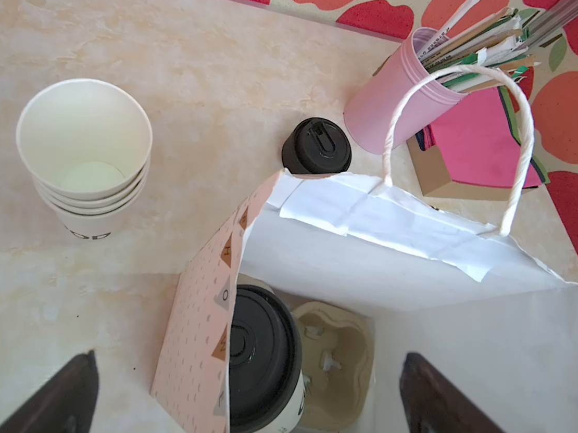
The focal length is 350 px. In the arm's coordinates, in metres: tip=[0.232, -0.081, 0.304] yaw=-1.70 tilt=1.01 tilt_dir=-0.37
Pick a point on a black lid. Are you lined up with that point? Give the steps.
Black lid: at (262, 367)
Going straight down, the gripper lands at: (141, 370)
Gap right in the image ~ 0.054 m
Gap up in the image ~ 0.001 m
Image right, in the arm's axes = (cos(yaw), sin(yaw)) = (cos(-1.70), sin(-1.70)) = (-0.129, -0.992)
Image up, in the arm's axes = (-sin(yaw), cos(yaw)) = (0.992, -0.129)
Move = gap right * image right + gap up * image up = 0.054 * (-0.129, -0.992) + 0.001 * (0.992, -0.129) = (-0.006, -0.054) m
Target = tip + move = (0.232, -0.081) + (-0.006, -0.054) = (0.226, -0.135) m
Distance to move = sqrt((-0.006)**2 + (-0.054)**2) = 0.054 m
Lined up (within 0.02 m)? 0.054 >= 0.02, so no
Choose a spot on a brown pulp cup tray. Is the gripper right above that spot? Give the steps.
Brown pulp cup tray: at (337, 362)
Going straight down, the gripper lands at: (141, 370)
Gap right in the image ~ 0.203 m
Gap up in the image ~ 0.007 m
Image right, in the arm's axes = (cos(yaw), sin(yaw)) = (cos(-1.70), sin(-1.70)) = (-0.129, -0.992)
Image up, in the arm's axes = (-sin(yaw), cos(yaw)) = (0.992, -0.129)
Move = gap right * image right + gap up * image up = 0.203 * (-0.129, -0.992) + 0.007 * (0.992, -0.129) = (-0.019, -0.202) m
Target = tip + move = (0.232, -0.081) + (-0.019, -0.202) = (0.213, -0.283) m
Distance to move = sqrt((-0.019)**2 + (-0.202)**2) = 0.203 m
Lined up (within 0.02 m)? 0.203 >= 0.02, so no
